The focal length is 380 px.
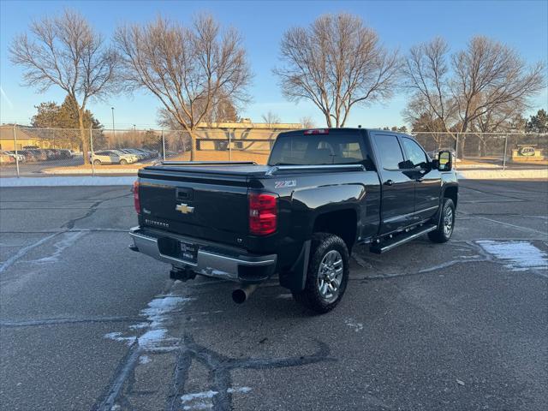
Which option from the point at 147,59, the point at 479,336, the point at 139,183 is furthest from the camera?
the point at 147,59

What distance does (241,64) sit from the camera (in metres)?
25.5

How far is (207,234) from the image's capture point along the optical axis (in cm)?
355

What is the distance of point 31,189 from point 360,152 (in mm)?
14784

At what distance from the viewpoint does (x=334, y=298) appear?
4.03 meters

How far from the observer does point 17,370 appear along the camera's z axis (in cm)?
294

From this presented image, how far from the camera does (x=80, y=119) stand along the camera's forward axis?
27.2 meters

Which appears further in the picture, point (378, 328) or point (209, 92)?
point (209, 92)

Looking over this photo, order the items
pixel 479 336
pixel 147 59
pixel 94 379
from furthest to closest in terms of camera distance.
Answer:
pixel 147 59 → pixel 479 336 → pixel 94 379

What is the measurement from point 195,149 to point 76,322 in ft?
64.3

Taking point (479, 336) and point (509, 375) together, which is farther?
point (479, 336)

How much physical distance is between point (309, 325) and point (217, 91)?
24.6 metres

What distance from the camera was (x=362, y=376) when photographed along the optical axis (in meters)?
2.89

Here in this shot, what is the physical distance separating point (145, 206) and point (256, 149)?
79.2ft

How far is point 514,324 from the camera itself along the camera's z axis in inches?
146

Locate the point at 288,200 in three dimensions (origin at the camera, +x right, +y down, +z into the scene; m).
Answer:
(0.12, -0.04, 3.35)

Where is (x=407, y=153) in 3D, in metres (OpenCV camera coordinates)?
(1.96, -0.76, 5.58)

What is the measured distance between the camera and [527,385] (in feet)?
9.07

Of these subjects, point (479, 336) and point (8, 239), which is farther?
point (8, 239)

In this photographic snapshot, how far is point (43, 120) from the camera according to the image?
60.1m

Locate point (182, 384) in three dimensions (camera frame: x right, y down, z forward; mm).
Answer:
(-664, 1307, 2762)

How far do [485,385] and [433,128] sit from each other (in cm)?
4373

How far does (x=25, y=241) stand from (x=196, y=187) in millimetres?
5018
